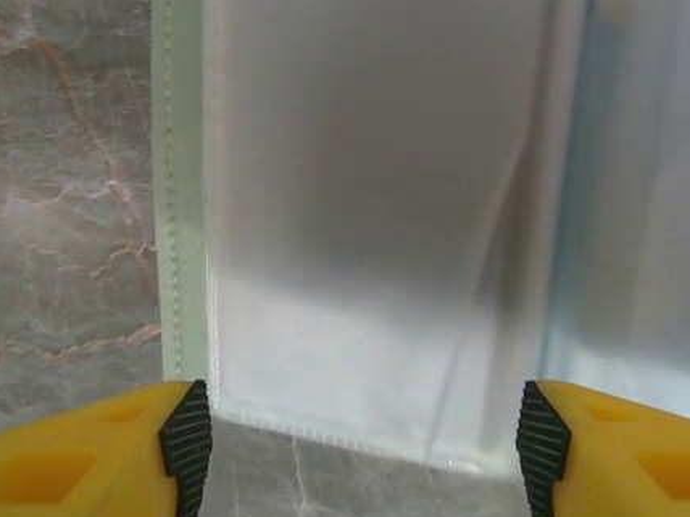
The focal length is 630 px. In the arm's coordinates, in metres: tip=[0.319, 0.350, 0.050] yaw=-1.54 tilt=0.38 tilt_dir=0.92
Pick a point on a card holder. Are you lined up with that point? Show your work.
Card holder: at (182, 113)
Where the gripper would land: (402, 335)
Gap right in the picture ≈ -0.047 m
Gap up in the picture ≈ 0.038 m
Picture right, in the arm's axes = (cos(yaw), sin(yaw)) = (cos(-1.54), sin(-1.54)) = (0.031, -1.000)
Picture up, in the arm's axes = (-sin(yaw), cos(yaw)) = (1.000, 0.031)
Move = gap right * picture right + gap up * picture up = -0.047 * (0.031, -1.000) + 0.038 * (1.000, 0.031) = (0.037, 0.048) m
New position = tip + move = (0.319, 0.350) + (0.037, 0.048) = (0.356, 0.398) m
Length of the move = sqrt(0.037^2 + 0.048^2) = 0.061 m
Lined up (within 0.02 m)? 0.061 >= 0.02, so no
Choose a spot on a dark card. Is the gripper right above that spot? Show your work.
Dark card: at (371, 113)
Where the gripper would land: (402, 335)
Gap right in the picture ≈ -0.006 m
Gap up in the picture ≈ 0.041 m
Picture right, in the arm's axes = (cos(yaw), sin(yaw)) = (cos(-1.54), sin(-1.54)) = (0.031, -1.000)
Picture up, in the arm's axes = (-sin(yaw), cos(yaw)) = (1.000, 0.031)
Move = gap right * picture right + gap up * picture up = -0.006 * (0.031, -1.000) + 0.041 * (1.000, 0.031) = (0.041, 0.007) m
New position = tip + move = (0.319, 0.350) + (0.041, 0.007) = (0.360, 0.357) m
Length of the move = sqrt(0.041^2 + 0.007^2) = 0.042 m
Lined up (within 0.02 m)? 0.042 >= 0.02, so no
